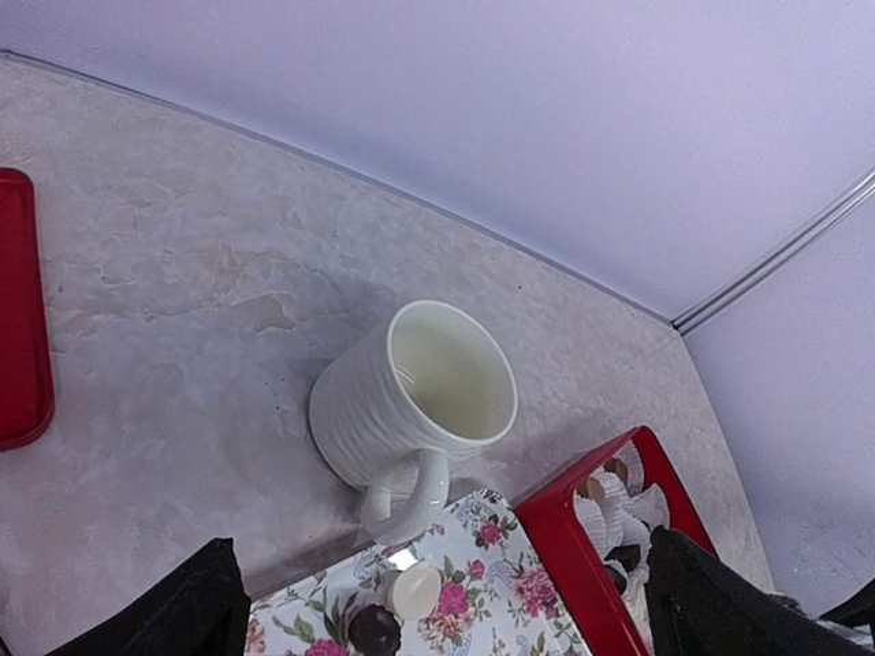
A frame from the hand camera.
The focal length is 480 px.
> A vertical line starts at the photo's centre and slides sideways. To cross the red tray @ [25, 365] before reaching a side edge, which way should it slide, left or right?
left
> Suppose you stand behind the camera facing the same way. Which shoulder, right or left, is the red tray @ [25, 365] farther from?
right
